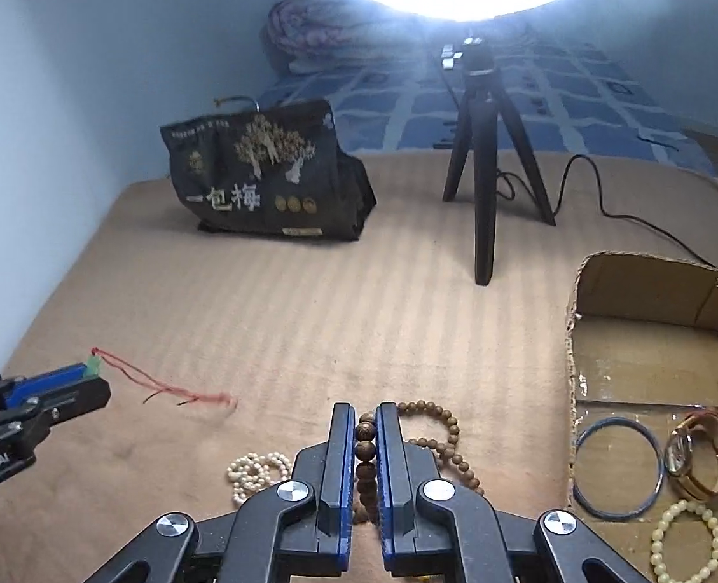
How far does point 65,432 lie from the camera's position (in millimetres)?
293

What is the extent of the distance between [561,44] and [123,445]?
58.28 inches

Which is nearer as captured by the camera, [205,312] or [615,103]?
[205,312]

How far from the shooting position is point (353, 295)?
344mm

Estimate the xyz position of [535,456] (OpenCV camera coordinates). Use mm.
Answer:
(112, 103, 213)

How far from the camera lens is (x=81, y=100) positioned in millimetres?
481

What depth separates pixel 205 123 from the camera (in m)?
0.37

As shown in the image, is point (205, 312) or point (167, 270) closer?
point (205, 312)

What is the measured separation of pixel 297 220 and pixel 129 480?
0.30 meters

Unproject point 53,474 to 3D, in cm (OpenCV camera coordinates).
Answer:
(-30.0, 17.2, 26.2)

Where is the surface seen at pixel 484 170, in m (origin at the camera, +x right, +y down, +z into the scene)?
(0.100, -0.099, 0.295)

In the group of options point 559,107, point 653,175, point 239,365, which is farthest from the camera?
point 559,107

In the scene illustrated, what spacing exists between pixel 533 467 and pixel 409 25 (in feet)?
3.39

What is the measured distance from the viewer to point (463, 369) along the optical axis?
27.1cm

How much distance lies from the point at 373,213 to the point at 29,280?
1.711 feet

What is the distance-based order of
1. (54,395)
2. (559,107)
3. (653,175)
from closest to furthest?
(54,395) < (653,175) < (559,107)

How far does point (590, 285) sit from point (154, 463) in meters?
0.36

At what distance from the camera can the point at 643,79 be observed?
3.506 feet

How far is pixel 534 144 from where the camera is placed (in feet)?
1.65

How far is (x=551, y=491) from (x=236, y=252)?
381 millimetres

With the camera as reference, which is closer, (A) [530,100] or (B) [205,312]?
(B) [205,312]

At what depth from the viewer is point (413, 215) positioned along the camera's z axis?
0.41 m

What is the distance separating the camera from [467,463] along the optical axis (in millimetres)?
221
